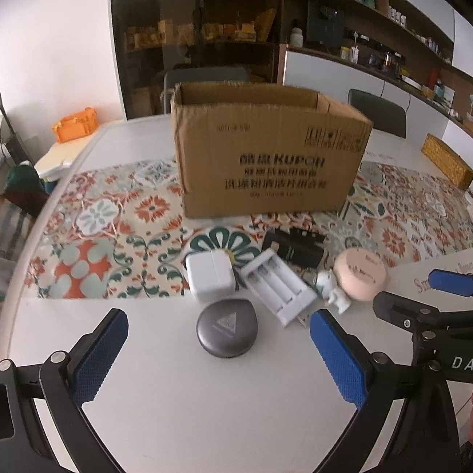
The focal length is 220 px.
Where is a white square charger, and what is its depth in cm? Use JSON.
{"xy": [209, 276], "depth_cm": 21.3}
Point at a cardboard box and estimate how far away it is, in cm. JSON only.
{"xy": [267, 153], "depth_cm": 22.3}
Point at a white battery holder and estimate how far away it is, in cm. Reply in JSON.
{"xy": [275, 284], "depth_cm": 22.8}
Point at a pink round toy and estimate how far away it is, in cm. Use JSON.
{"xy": [360, 278], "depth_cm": 19.9}
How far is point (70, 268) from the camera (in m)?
0.250
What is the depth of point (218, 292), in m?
0.213
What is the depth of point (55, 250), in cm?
26.9
